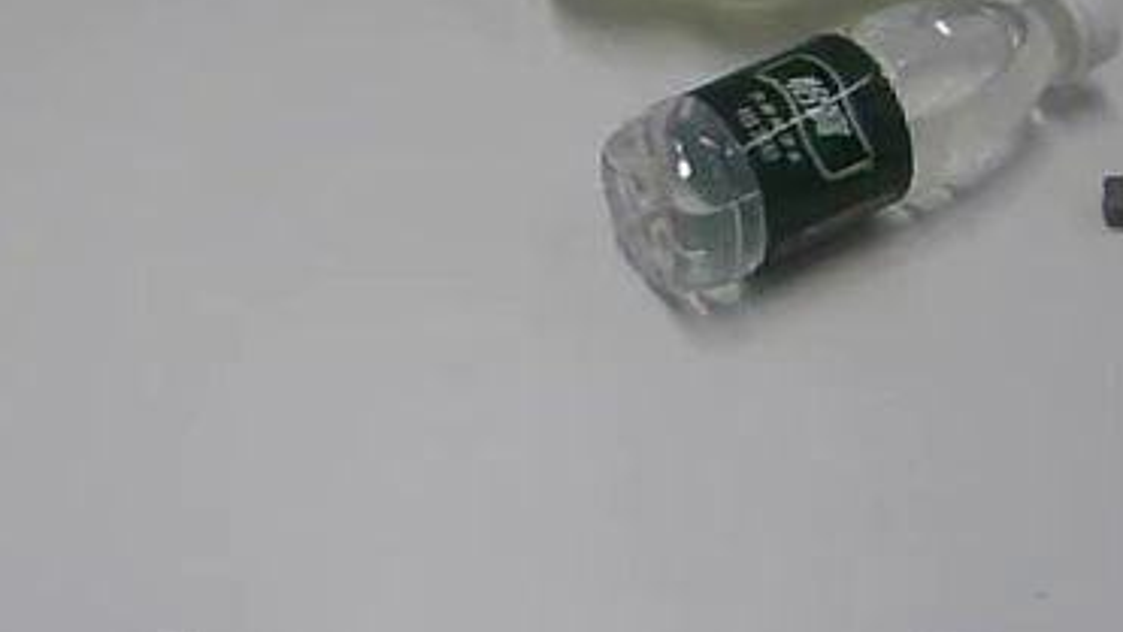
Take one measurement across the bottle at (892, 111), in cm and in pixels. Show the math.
Physical span ≈ 18.0 cm
Endpoints: (619, 236), (1109, 13)
Apparent span = sqrt((1109 - 619)^2 + (236 - 13)^2) = 538 px
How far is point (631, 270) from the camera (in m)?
0.476
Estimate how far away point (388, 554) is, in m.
0.412
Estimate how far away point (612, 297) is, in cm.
46.9
